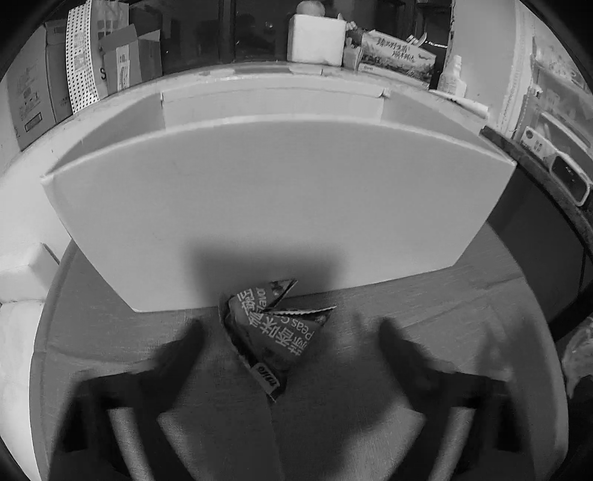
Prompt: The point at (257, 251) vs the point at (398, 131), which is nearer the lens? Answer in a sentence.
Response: Between the point at (257, 251) and the point at (398, 131), the lens is nearest to the point at (398, 131).

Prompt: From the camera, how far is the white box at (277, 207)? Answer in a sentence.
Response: Along the camera's viewing axis, the white box at (277, 207) is 9.2 cm out.

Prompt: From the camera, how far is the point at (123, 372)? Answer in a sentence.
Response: Measured from the camera, the point at (123, 372) is 10.9 cm away.

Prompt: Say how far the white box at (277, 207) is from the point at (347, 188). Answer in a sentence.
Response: The Euclidean distance from the white box at (277, 207) to the point at (347, 188) measures 3.0 cm.

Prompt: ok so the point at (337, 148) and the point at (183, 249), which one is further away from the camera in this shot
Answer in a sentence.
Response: From the camera's viewpoint, the farther of the point at (337, 148) and the point at (183, 249) is the point at (183, 249).

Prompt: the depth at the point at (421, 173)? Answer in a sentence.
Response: Relative to the camera, the point at (421, 173) sits at a depth of 8.9 cm.

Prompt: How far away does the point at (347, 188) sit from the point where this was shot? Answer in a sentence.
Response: Along the camera's viewing axis, the point at (347, 188) is 9.1 cm out.

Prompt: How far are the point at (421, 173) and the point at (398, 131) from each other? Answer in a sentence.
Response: The actual distance between the point at (421, 173) and the point at (398, 131) is close to 2.8 cm.

